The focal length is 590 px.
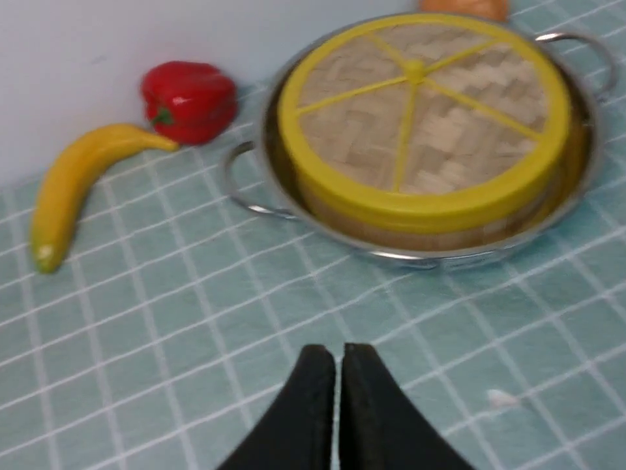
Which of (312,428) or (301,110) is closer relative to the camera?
(312,428)

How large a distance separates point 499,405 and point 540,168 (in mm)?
164

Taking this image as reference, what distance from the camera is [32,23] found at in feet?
1.653

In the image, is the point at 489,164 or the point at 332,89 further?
the point at 332,89

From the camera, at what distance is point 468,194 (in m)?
0.394

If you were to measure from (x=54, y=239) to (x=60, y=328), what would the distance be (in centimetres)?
8.1

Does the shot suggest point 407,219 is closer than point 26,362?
Yes

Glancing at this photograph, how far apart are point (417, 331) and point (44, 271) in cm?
32.8

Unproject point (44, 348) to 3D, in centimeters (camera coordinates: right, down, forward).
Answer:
(-22.1, 9.3, 49.1)

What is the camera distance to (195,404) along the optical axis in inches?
17.29

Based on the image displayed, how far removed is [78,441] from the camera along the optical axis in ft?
1.440

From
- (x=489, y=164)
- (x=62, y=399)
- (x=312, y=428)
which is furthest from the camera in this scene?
(x=62, y=399)

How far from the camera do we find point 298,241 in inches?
20.09

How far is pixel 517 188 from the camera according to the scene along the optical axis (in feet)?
1.286

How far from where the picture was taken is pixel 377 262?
0.483m

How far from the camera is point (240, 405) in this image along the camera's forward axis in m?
0.434

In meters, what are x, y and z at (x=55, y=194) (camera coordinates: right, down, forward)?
(-0.235, -0.037, 0.546)

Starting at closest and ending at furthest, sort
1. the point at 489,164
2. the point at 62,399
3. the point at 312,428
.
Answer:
1. the point at 312,428
2. the point at 489,164
3. the point at 62,399

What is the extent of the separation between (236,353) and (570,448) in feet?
0.802

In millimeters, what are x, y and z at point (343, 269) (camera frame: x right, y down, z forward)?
(26, 29, 486)

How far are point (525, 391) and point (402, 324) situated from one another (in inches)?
3.88

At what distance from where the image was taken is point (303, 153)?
0.444 m

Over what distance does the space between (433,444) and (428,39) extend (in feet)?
1.468
